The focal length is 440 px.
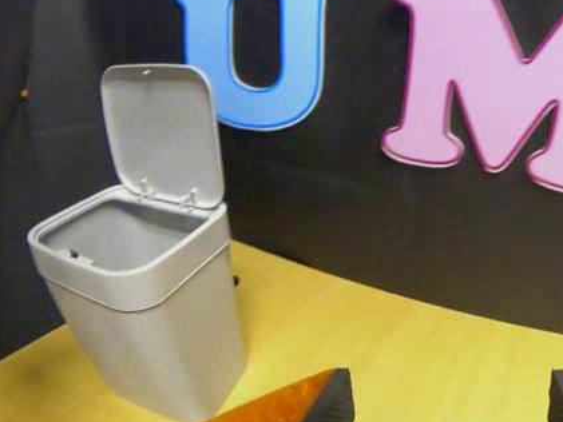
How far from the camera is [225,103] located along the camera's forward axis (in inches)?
28.99

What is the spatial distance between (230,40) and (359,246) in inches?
17.87

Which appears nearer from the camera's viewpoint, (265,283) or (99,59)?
(265,283)

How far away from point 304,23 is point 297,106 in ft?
0.474

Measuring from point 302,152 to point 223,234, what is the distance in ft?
0.795

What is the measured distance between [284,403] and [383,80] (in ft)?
1.718

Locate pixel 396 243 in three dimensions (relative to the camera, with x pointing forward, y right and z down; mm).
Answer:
(694, 189, 63)

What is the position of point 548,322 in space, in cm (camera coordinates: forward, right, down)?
(60.2, 43.3, 22.6)

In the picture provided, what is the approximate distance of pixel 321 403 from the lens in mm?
124

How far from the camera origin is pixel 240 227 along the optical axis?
0.910m

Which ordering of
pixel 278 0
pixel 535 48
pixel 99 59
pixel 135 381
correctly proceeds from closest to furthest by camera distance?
pixel 535 48, pixel 135 381, pixel 278 0, pixel 99 59

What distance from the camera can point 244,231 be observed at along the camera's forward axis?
91.0cm

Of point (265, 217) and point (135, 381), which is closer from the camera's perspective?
point (135, 381)

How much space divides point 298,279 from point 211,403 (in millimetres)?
366

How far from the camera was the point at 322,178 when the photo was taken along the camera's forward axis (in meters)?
0.706

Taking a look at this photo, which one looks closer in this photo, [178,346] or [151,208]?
[178,346]

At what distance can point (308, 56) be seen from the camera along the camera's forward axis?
1.963ft

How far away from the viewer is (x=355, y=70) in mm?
571

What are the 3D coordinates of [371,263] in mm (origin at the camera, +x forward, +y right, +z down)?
(754, 157, 108)

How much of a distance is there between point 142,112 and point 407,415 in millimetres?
565

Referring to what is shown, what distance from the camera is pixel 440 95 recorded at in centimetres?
51.4

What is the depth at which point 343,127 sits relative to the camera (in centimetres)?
63.2

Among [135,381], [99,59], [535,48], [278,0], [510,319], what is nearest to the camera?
[535,48]
